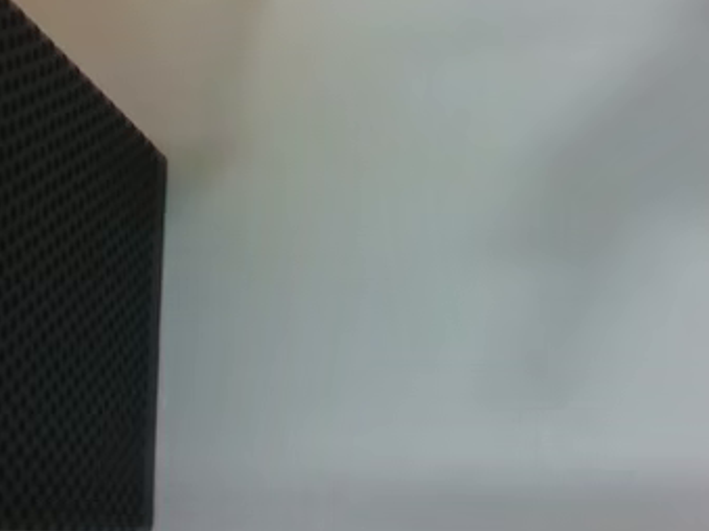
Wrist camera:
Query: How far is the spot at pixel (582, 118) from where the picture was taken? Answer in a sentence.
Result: The distance from the camera to the spot at pixel (582, 118) is 0.237 m.
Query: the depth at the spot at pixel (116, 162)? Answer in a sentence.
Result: By my estimate, the spot at pixel (116, 162) is 0.213 m from the camera.
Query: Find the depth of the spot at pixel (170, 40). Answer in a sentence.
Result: The range from the camera to the spot at pixel (170, 40) is 0.252 m.
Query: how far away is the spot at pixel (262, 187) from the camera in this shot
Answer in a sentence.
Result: The picture puts the spot at pixel (262, 187) at a depth of 0.243 m.
